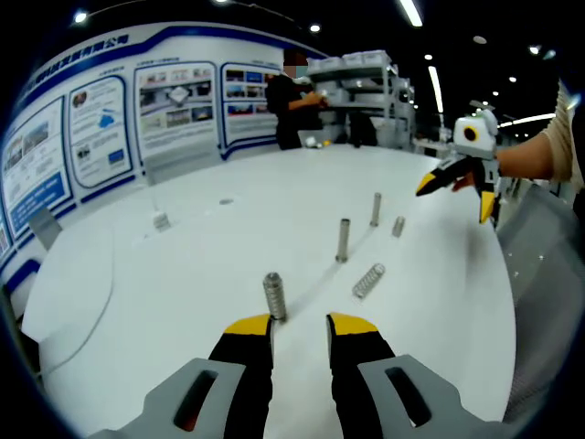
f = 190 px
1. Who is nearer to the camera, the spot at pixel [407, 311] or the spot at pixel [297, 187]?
The spot at pixel [407, 311].
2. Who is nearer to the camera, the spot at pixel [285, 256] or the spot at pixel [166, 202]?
The spot at pixel [285, 256].
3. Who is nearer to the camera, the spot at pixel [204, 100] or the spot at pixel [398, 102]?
The spot at pixel [204, 100].
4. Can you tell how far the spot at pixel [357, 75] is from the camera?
Approximately 81.2 inches.
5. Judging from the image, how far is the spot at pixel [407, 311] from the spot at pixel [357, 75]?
Approximately 118.3 inches.
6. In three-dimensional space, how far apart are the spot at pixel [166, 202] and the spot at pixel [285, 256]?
Approximately 17.5 inches.
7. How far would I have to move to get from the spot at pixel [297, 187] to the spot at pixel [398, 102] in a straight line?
Approximately 127.4 inches.
